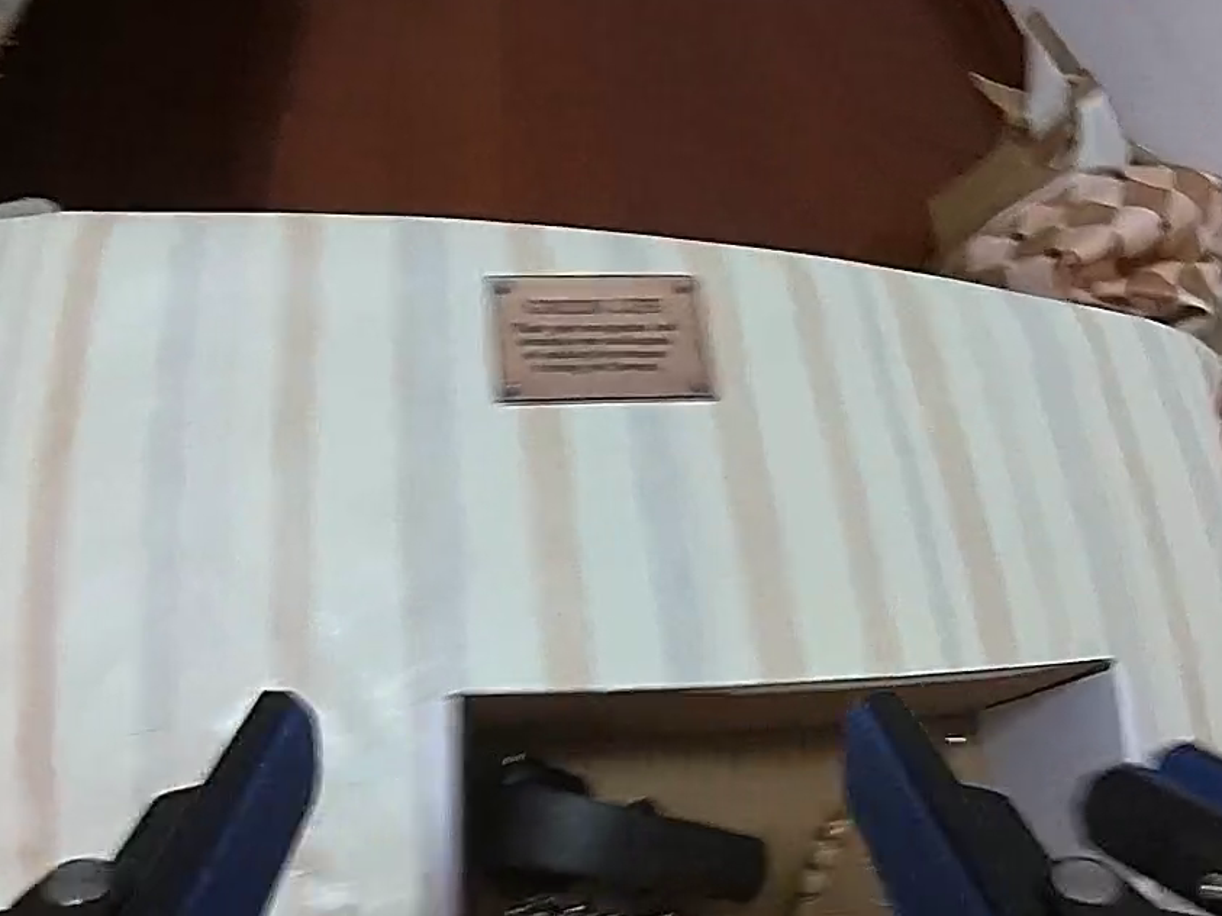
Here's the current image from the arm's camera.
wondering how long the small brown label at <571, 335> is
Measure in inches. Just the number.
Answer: 3
